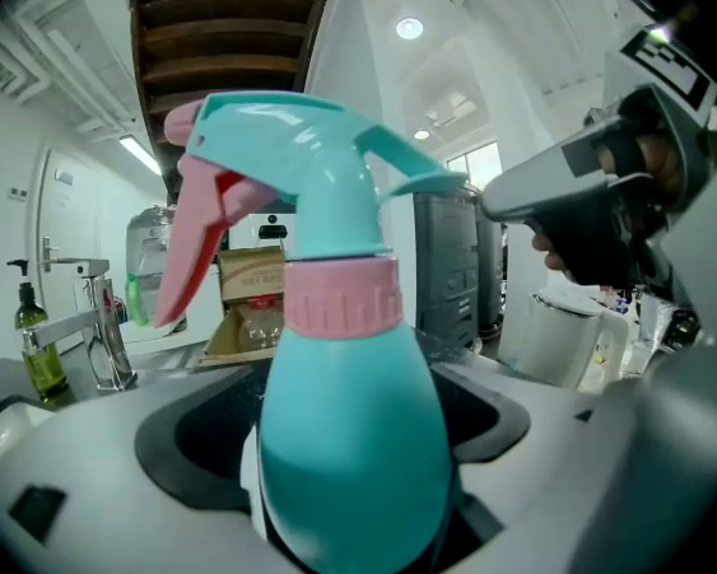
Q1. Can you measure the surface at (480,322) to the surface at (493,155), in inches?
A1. Looks like 267 inches.

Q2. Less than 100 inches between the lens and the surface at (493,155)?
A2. No.

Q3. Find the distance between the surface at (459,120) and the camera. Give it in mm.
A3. The depth is 4376 millimetres.

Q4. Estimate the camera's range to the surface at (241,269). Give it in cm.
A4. Estimated at 80 centimetres.

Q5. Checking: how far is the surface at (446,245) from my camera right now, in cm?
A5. 85 centimetres from the camera.

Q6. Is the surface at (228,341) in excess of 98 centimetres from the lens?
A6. No.

